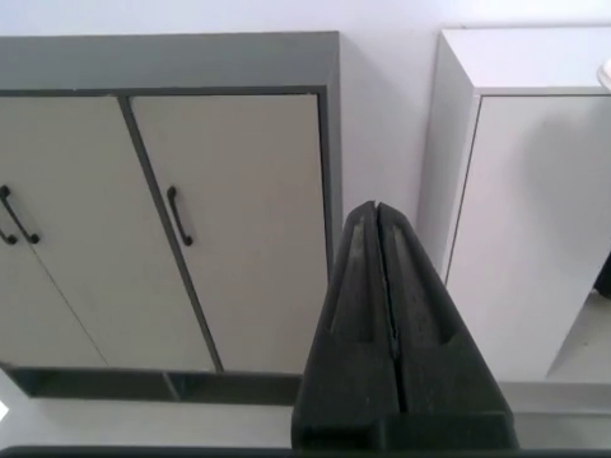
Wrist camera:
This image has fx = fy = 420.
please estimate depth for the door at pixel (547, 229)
About 66.6 cm.

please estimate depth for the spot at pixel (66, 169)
About 69.4 cm.

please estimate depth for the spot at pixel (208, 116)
About 60.5 cm.

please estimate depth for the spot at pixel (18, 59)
About 74.9 cm.

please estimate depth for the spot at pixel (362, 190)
About 101.9 cm.

